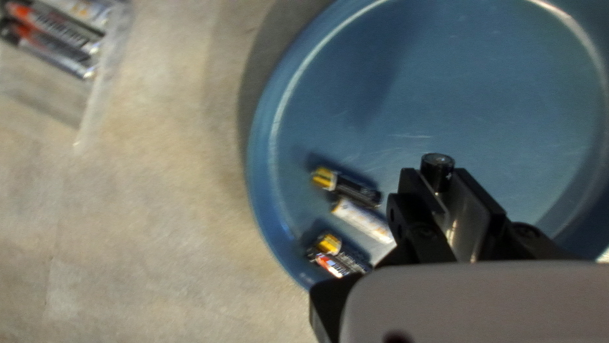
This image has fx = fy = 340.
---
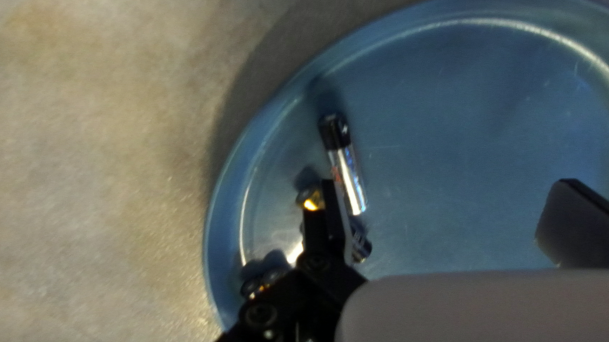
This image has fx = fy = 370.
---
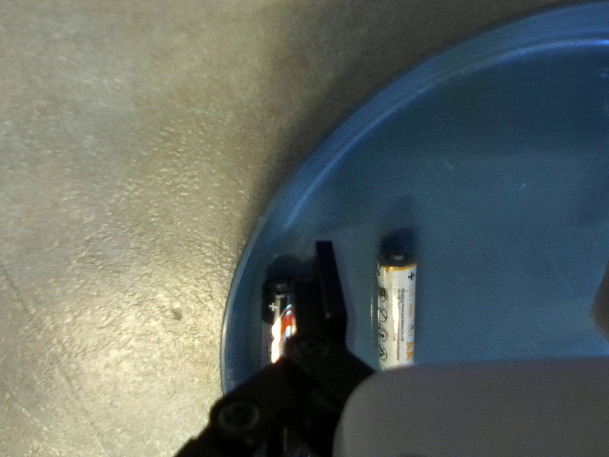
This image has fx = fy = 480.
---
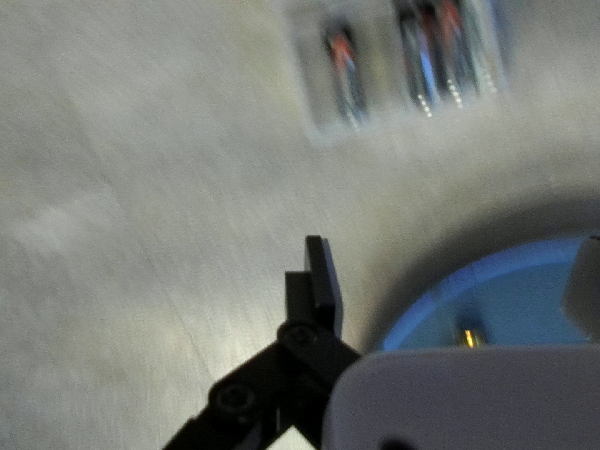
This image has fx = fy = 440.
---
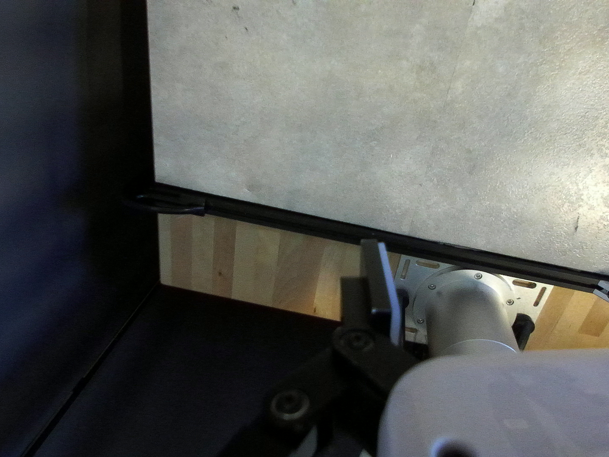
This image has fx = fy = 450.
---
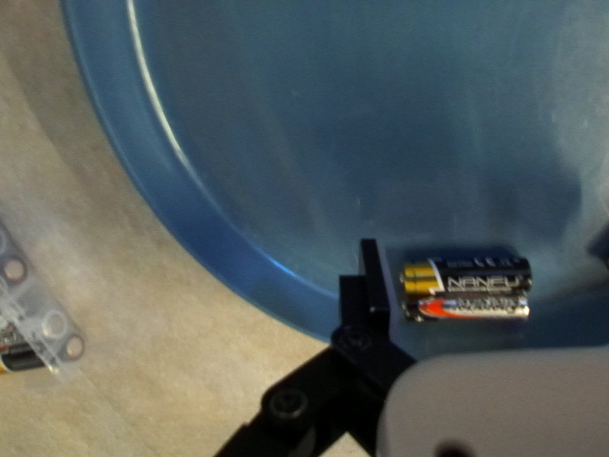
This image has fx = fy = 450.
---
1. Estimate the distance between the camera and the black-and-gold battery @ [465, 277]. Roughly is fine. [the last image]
Roughly 17 cm
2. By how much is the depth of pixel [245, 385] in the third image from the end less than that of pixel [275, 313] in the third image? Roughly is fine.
8 cm
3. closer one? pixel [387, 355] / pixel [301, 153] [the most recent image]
Pixel [387, 355]
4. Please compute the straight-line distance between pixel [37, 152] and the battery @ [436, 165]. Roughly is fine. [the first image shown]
Roughly 26 cm
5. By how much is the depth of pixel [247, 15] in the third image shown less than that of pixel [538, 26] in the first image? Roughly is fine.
4 cm
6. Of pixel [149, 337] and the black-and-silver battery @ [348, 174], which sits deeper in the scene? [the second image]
Pixel [149, 337]
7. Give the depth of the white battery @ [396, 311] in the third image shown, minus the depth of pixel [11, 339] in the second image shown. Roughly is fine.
-3 cm
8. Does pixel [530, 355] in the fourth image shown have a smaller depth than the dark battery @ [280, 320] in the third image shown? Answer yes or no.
Yes
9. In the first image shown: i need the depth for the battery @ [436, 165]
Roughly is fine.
Roughly 14 cm
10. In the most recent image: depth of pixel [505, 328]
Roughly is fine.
Roughly 18 cm
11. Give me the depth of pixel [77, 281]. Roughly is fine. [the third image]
Roughly 18 cm
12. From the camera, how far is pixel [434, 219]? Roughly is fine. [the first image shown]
Roughly 12 cm
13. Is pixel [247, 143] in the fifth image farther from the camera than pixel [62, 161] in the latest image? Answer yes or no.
Yes
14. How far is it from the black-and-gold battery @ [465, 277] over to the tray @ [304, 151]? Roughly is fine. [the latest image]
Roughly 8 cm
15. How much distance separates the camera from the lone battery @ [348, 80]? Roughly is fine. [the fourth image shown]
Roughly 23 cm
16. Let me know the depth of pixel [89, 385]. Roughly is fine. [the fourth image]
Roughly 29 cm
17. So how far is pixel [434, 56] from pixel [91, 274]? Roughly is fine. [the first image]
Roughly 31 cm
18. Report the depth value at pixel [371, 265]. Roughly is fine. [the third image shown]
Roughly 18 cm
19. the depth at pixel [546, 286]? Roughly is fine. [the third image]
Roughly 20 cm
